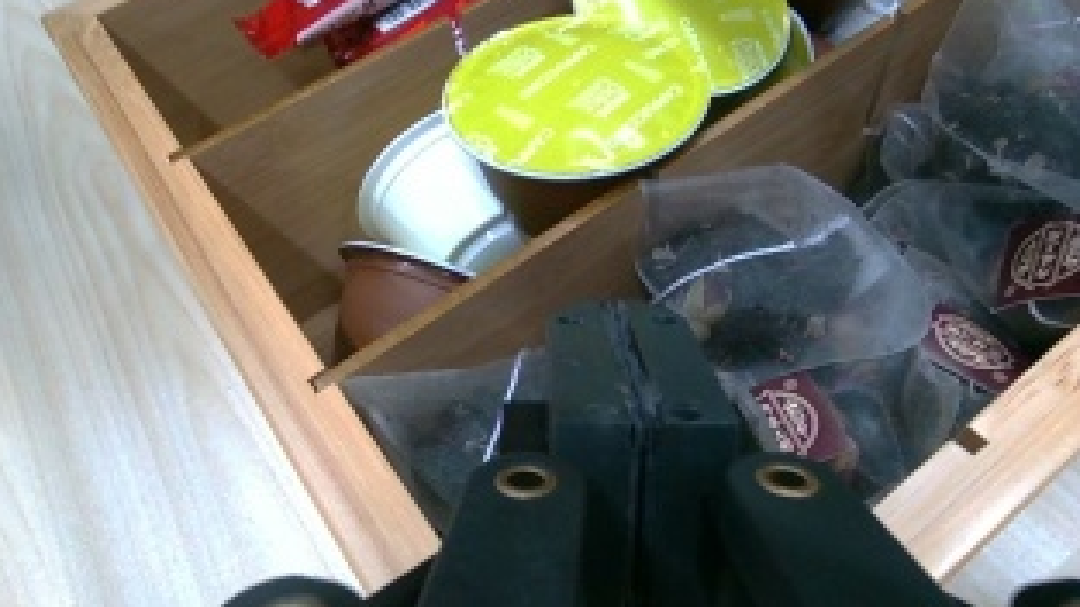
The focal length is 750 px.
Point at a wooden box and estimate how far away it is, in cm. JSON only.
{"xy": [246, 132], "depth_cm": 16.1}
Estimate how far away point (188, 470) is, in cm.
20.1
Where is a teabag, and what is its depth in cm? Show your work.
Position in the image: (767, 260)
Opposite edges: (648, 285), (894, 255)
Apparent size = √((894 − 648)² + (285 − 255)²) = 248 px
Real size ≈ 4.5 cm
Depth = focal length × real size ÷ apparent size = 750 × 4.5 ÷ 248 = 13.6 cm
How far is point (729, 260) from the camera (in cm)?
14.1
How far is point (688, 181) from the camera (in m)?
0.139
